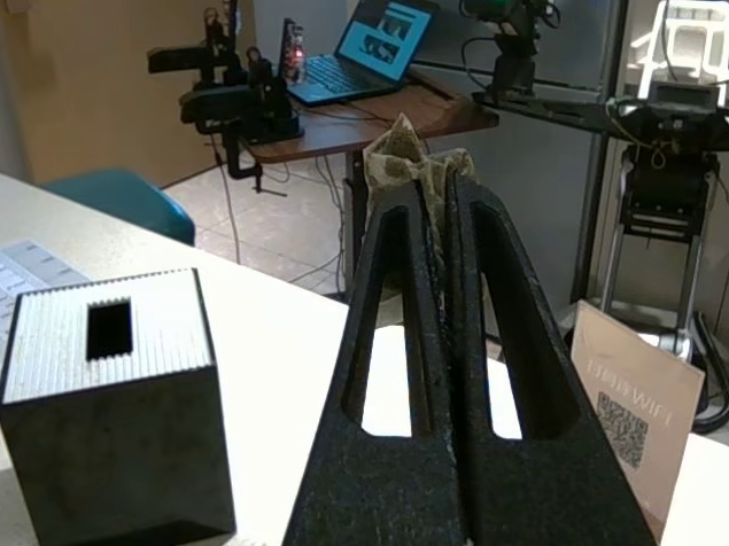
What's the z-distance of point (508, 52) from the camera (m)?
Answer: 1.393 m
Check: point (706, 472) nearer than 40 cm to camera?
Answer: no
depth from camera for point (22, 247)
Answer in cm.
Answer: 94.7 cm
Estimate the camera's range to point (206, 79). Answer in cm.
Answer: 164.5 cm
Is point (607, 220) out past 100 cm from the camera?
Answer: yes
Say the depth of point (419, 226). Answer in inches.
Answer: 4.4 in
